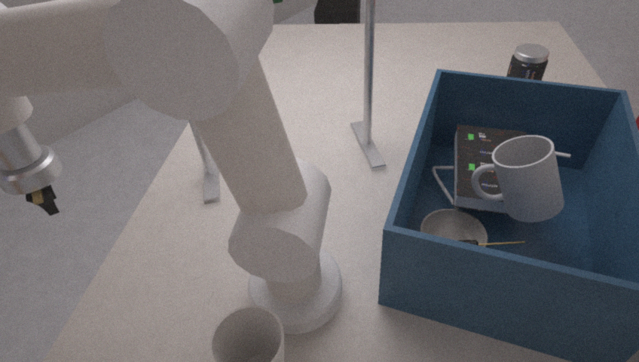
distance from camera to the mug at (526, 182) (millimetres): 536
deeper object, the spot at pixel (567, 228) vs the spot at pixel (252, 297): spot at pixel (567, 228)
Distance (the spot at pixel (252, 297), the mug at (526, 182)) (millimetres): 405
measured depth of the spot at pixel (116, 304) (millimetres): 623
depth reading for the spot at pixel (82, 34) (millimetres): 332
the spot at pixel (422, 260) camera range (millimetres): 492
